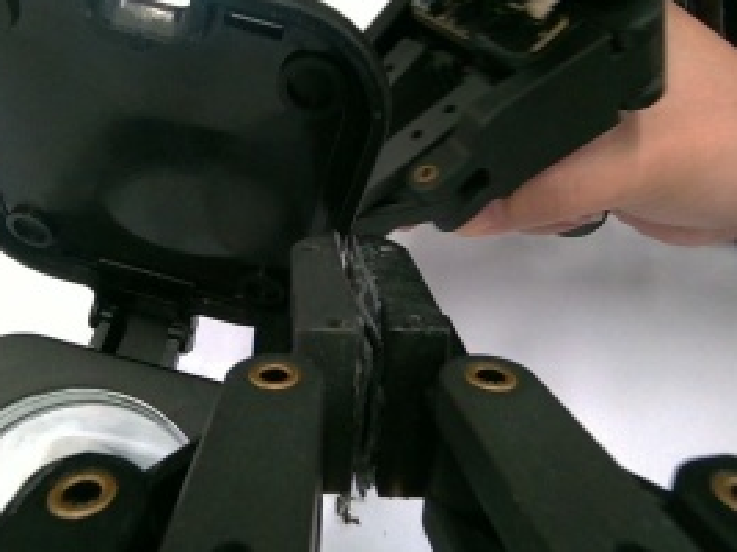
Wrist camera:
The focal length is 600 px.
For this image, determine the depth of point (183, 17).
0.086 m

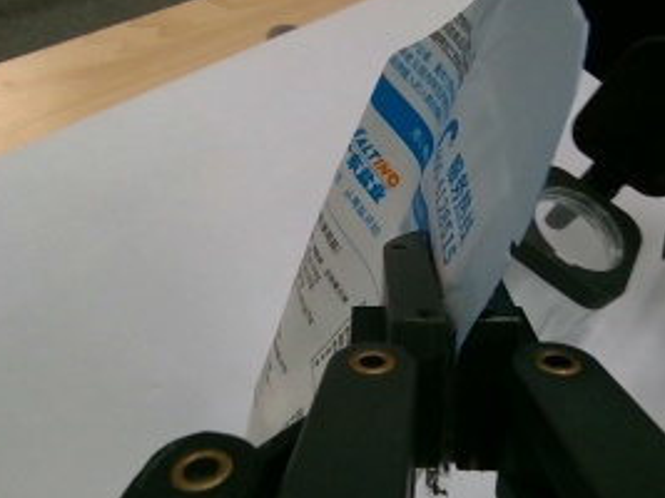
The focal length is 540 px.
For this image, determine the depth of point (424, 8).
0.536 m

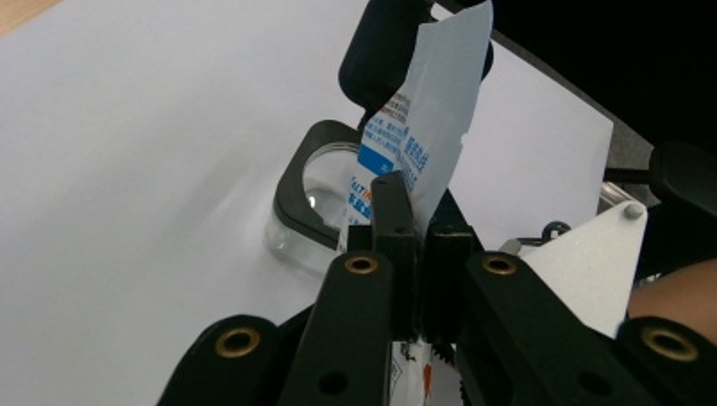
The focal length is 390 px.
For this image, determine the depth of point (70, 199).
0.255 m

